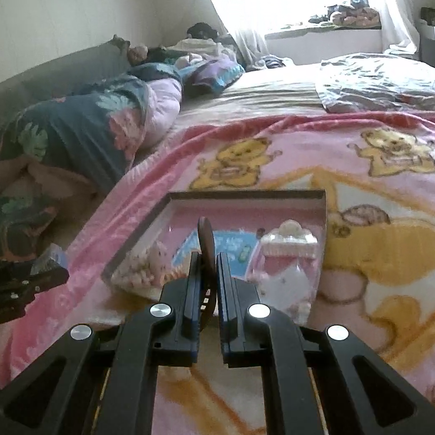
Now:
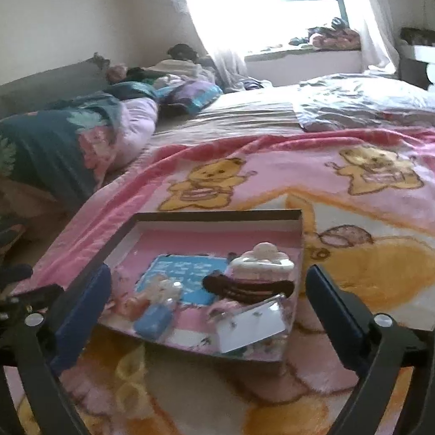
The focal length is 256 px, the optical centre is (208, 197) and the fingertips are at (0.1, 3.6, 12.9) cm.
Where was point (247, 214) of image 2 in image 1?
[275, 192]
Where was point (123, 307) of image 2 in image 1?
[162, 280]
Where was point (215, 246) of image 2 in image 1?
[245, 222]
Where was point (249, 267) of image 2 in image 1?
[276, 244]
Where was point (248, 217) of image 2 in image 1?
[275, 195]
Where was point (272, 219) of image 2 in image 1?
[297, 197]
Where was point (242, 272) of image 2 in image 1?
[271, 248]
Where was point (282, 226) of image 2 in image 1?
[307, 204]
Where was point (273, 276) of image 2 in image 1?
[299, 252]
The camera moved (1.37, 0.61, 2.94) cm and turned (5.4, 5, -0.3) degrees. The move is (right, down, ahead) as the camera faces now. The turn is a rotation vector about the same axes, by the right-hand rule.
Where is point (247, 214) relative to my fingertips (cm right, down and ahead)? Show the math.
Same point in image 1: (275, 192)
Lens distortion: small
Corrected for the turn = (275, 192) rotated by (-5.4, -5, 0.3) degrees = (252, 216)
Disparity in x = 252 − 247 = 5 px, too small to triangulate
Estimated depth ≈ 38.4 cm
Right of the camera ≈ 6.0 cm
Down from the camera ≈ 2.5 cm
From the fingertips = (right, down, depth) − fingertips = (6.0, 2.5, 38.4) − (0.1, 3.6, 12.9) = (5.9, -1.1, 25.5) cm
Would closing now pinch that exact spot? no
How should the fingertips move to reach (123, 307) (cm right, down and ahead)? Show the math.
Same point in image 1: (162, 280)
Lens distortion: too large to triangulate
Estimated depth ≈ 29.2 cm
Right of the camera ≈ -10.8 cm
Down from the camera ≈ 14.1 cm
From the fingertips = (right, down, depth) − fingertips = (-10.8, 14.1, 29.2) − (0.1, 3.6, 12.9) = (-10.9, 10.5, 16.3) cm
Would closing now pinch that exact spot? no
